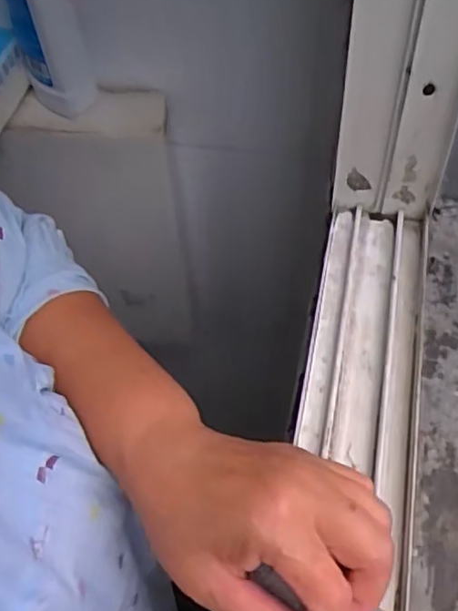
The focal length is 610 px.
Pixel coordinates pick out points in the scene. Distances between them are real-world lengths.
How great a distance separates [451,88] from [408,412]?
193mm

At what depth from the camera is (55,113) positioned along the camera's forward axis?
628 millimetres

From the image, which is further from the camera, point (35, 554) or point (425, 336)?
point (425, 336)

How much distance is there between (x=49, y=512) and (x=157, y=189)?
41.2 cm

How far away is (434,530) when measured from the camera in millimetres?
330

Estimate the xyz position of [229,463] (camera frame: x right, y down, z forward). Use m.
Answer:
(0.000, 0.075, 0.292)

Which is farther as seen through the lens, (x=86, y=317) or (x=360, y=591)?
(x=86, y=317)

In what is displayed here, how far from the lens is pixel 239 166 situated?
70.0 centimetres

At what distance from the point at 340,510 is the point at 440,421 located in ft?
0.393

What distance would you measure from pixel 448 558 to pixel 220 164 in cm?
50.0

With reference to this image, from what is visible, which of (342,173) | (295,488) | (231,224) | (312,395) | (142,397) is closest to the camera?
(295,488)

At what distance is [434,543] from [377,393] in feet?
0.287

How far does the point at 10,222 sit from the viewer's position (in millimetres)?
368

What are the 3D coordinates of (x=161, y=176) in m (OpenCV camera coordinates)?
(-0.069, -0.133, 0.625)

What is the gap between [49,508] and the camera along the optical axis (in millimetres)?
291

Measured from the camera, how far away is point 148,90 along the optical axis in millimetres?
633

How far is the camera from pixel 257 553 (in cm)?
26.2

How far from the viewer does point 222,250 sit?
31.84 inches

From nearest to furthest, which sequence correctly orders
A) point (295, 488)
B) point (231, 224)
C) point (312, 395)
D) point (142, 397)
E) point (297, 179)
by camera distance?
1. point (295, 488)
2. point (142, 397)
3. point (312, 395)
4. point (297, 179)
5. point (231, 224)

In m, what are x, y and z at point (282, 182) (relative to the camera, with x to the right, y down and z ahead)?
(0.062, -0.143, 0.702)

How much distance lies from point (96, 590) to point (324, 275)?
0.236 metres

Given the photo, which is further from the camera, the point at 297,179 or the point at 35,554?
the point at 297,179

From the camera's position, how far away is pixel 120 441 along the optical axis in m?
0.310
